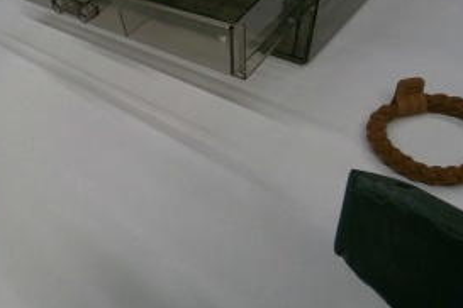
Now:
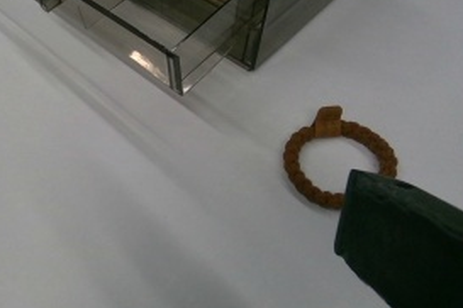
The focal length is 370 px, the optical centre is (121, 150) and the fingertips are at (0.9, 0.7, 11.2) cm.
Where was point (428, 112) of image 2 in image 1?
out of view
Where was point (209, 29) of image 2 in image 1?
[260, 12]
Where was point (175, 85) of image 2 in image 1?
[238, 67]
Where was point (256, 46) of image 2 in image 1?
[310, 33]
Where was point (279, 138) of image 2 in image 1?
[356, 122]
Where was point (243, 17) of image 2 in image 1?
[292, 3]
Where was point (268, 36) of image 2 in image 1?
[322, 21]
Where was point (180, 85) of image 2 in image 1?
[244, 67]
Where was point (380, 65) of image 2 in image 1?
[448, 41]
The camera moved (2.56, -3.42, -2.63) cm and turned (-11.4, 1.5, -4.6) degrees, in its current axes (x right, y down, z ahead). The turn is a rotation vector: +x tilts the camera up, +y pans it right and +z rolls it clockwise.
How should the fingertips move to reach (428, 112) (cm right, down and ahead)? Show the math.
Same point in image 1: out of view, so can't triangulate
Estimated depth: about 20.1 cm
Right of the camera: about 16.9 cm
Down from the camera: about -2.1 cm
From the fingertips = (right, down, depth) - fingertips = (16.9, -2.1, 20.1) - (0.9, 0.7, 11.2) = (16.0, -2.8, 8.9) cm
Between the fingers? no
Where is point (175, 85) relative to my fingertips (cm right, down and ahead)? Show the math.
Same point in image 1: (238, 67)
Lens distortion: small
Without the rotation = (238, 67) rotated by (11.4, -1.5, 4.6) degrees = (244, -4)
Disparity in y = -4 - 85 = -89 px
Pixels from centre = -4 - 150 = -154 px
Depth = (focal length * move down - pixels from centre * move ahead) / disparity = (370 * (-3.42) - (-154) * (-2.63)) / (-89) = (-1265.4 - 405.02) / (-89) = -1670.42 / (-89) = 18.8 cm
Right of the camera = (x - centre x) * depth / focal length = (175 - 121) * 18.8 / 370 = 2.7 cm
Down from the camera = (y - centre y) * depth / focal length = (85 - 150) * 18.8 / 370 = -3.3 cm
From the fingertips = (right, down, depth) - fingertips = (2.7, -3.3, 18.8) - (0.9, 0.7, 11.2) = (1.8, -4.0, 7.6) cm
Between the fingers? no
